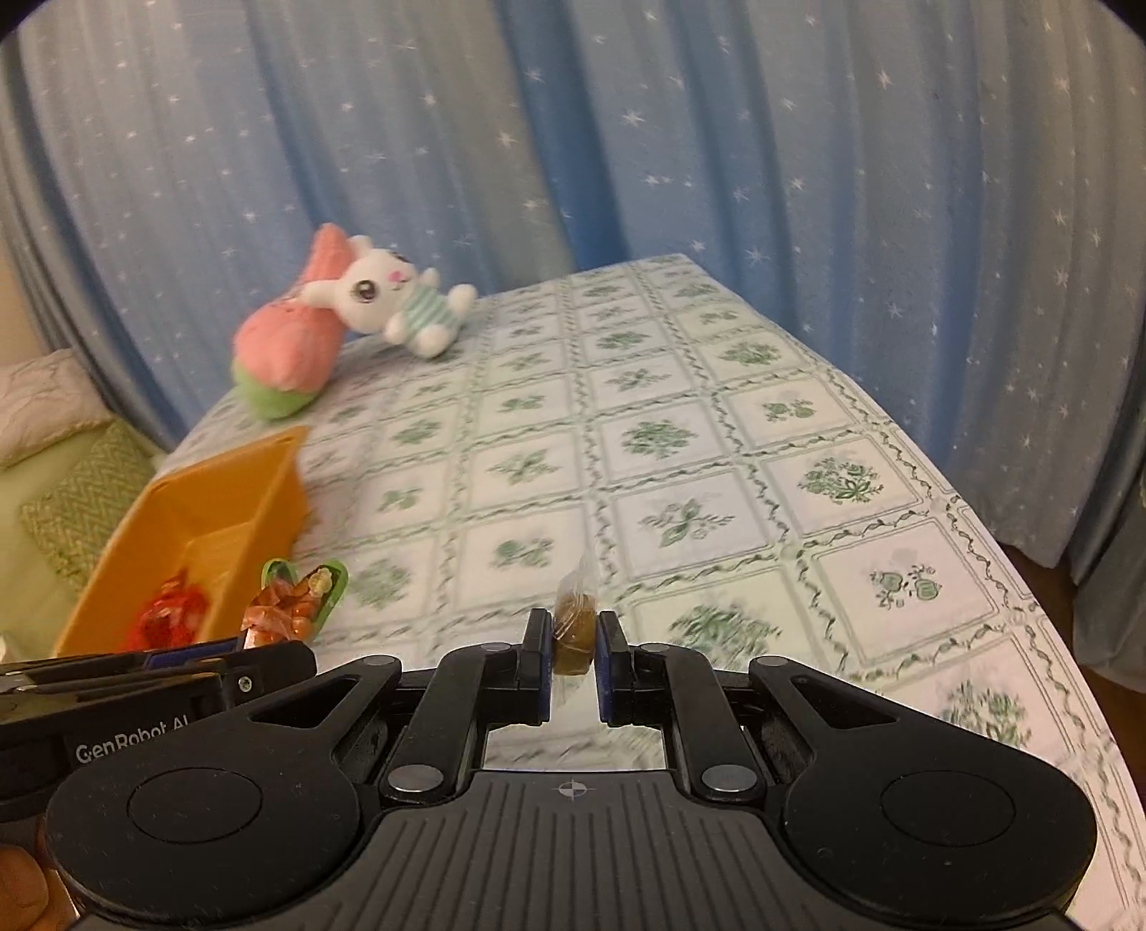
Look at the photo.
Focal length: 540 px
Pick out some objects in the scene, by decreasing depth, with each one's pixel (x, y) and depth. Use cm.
- white bunny plush toy: [381, 291]; 55.5 cm
- pink plush toy: [286, 351]; 51.8 cm
- orange box: [219, 518]; 43.5 cm
- red wrapped candy: [173, 619]; 30.9 cm

